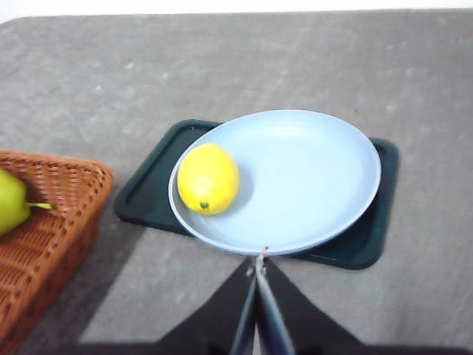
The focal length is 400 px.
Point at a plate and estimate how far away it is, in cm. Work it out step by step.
Pixel: (310, 168)
Edges: (169, 182), (379, 182)
Size in pixels = 379 − 169 = 210 px
Real size ≈ 19.3 cm
Depth = focal length × real size ÷ size in pixels = 400 × 19.3 ÷ 210 = 36.8 cm
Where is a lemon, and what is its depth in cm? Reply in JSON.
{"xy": [208, 173], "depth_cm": 34.7}
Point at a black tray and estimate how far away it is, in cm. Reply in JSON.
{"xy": [142, 204], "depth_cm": 41.0}
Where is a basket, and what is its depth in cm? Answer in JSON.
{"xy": [3, 312], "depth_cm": 26.3}
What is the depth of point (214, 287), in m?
0.34
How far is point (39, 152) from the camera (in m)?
0.51
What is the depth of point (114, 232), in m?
0.39
